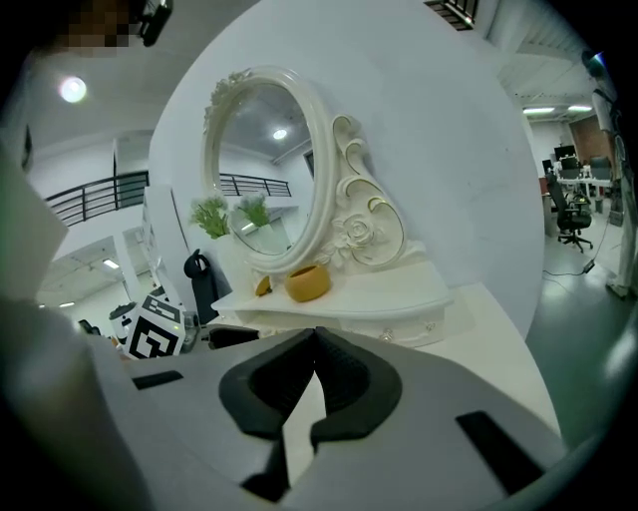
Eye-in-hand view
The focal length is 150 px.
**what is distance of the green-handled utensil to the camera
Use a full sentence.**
I can't spot any green-handled utensil.

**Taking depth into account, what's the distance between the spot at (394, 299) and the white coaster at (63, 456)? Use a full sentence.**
I can't spot any white coaster.

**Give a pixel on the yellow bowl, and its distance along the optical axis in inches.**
(307, 282), 11.2in

